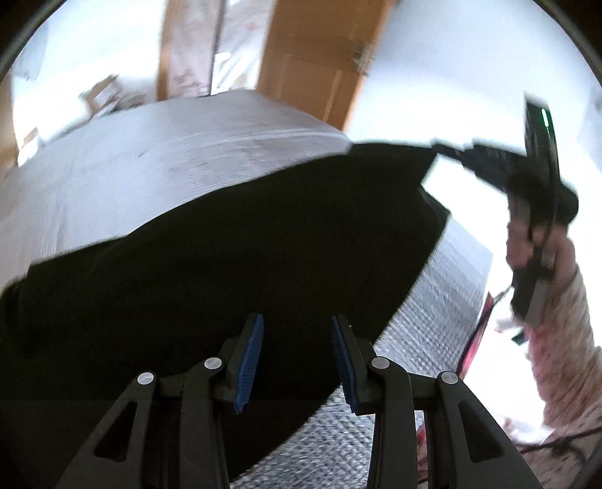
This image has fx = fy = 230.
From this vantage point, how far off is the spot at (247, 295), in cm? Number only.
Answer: 12.4
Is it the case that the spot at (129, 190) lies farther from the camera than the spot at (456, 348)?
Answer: yes
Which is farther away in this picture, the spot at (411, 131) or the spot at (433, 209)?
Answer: spot at (411, 131)
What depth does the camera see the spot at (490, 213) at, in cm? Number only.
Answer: 85.3
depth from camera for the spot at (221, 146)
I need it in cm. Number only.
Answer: 27.7
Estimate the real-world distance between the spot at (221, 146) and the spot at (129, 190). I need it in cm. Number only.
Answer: 14.0
